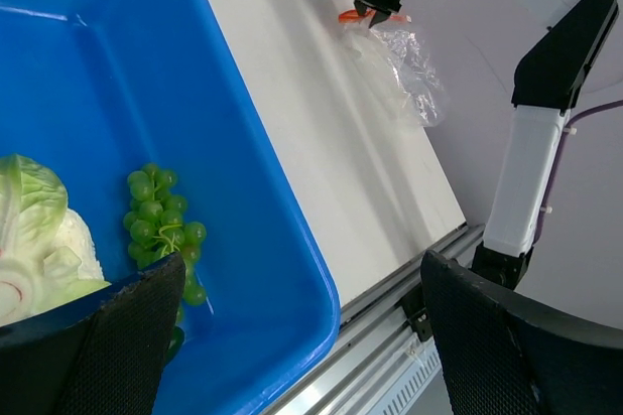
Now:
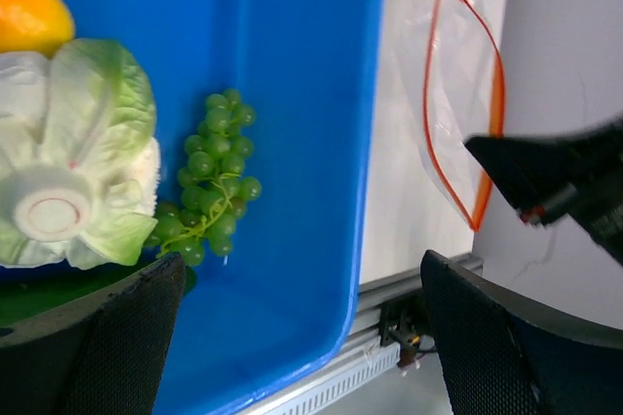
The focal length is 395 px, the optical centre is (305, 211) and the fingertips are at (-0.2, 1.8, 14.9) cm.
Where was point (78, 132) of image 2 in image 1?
out of view
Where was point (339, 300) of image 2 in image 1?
[314, 286]
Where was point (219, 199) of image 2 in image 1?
[165, 247]
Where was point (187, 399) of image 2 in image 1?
out of view
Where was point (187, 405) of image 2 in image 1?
out of view
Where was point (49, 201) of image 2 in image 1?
out of view
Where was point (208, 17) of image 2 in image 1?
[102, 117]
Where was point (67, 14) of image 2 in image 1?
out of view
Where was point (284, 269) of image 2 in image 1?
[259, 288]
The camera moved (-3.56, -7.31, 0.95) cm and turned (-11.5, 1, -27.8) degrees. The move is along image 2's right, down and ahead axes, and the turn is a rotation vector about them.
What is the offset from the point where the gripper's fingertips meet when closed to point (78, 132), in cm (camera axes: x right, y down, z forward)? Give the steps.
Same point in image 1: out of view, so can't triangulate
Depth by eye ~ 18.0 cm
Right of the camera ~ -10.5 cm
Down from the camera ~ -3.7 cm
Offset = (right, down, depth) - fingertips = (-10.5, -3.7, 18.0) - (-0.2, 1.8, 14.9) = (-10.3, -5.5, 3.1) cm
Would closing now pinch that exact spot? no
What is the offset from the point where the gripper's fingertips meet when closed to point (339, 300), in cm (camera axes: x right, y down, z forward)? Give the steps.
Same point in image 1: (314, 286)
Lens distortion: small
Without the rotation = (314, 286) rotated by (11.5, -1, 27.8) degrees = (291, 203)
Shift in y = 203 - 300 = -97 px
Pixels from centre = 203 - 211 = -8 px
Depth = (focal length * move down - pixels from centre * move ahead) / shift = (395 * (-7.31) - (-8) * 0.95) / (-97) = (-2887.45 - (-7.6)) / (-97) = -2879.85 / (-97) = 29.7 cm
Right of the camera = (x - centre x) * depth / focal length = (339 - 305) * 29.7 / 395 = 2.6 cm
Down from the camera = (y - centre y) * depth / focal length = (300 - 211) * 29.7 / 395 = 6.7 cm
Offset = (right, down, depth) - fingertips = (2.6, 6.7, 29.7) - (-0.2, 1.8, 14.9) = (2.8, 4.9, 14.8) cm
Would closing now pinch that exact spot? no
